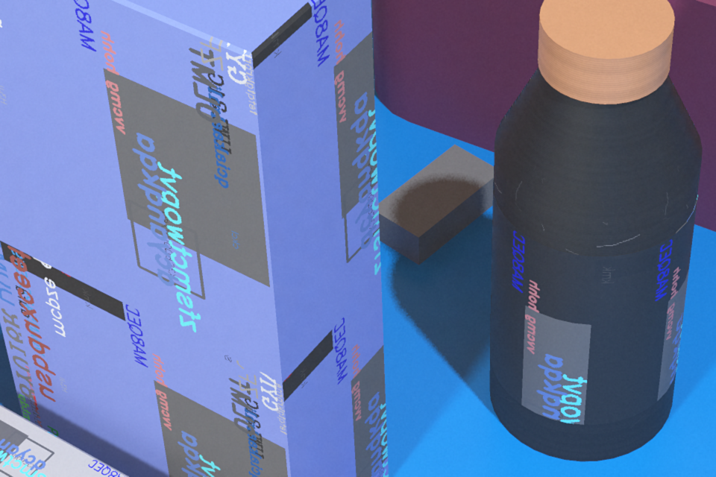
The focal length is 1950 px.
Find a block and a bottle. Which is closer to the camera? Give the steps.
Block: at (436, 204), depth ≈ 56.3 cm
Bottle: at (592, 233), depth ≈ 45.0 cm
Depths: 45.0 < 56.3
Answer: bottle
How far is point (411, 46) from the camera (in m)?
0.584
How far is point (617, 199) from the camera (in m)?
0.444
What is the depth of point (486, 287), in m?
0.554
